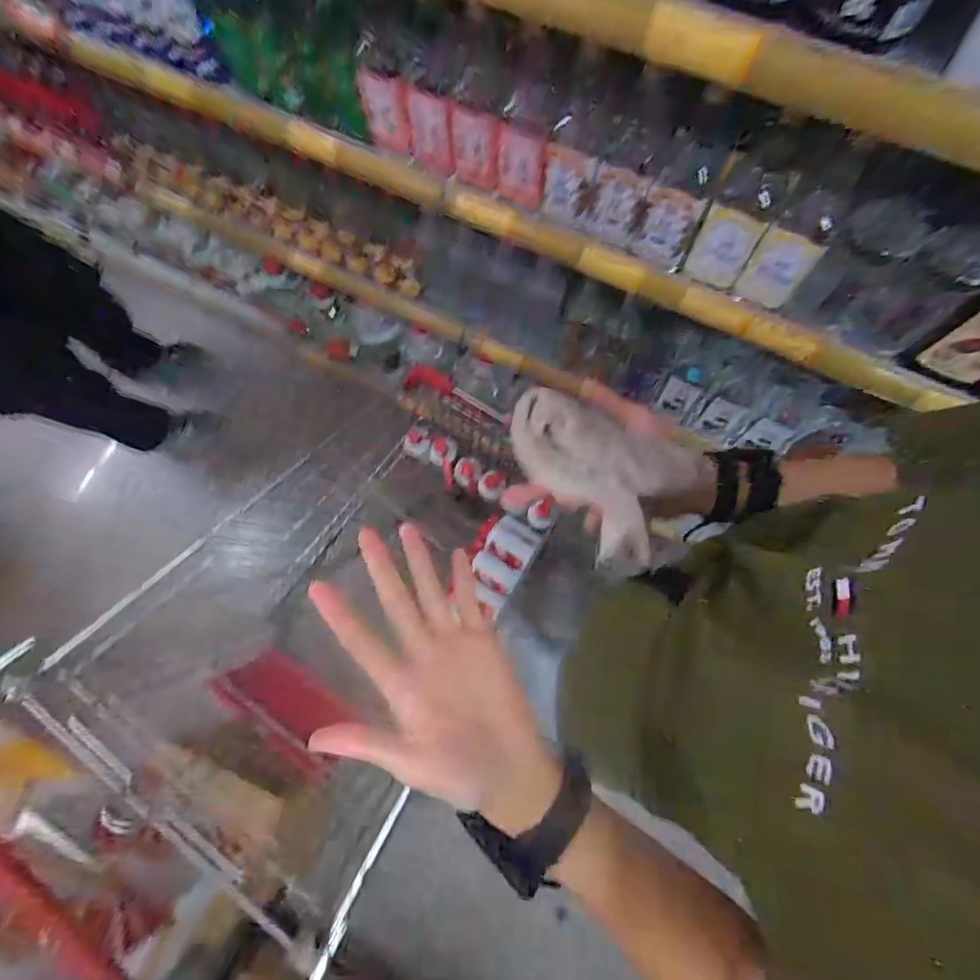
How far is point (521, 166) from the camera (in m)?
0.643
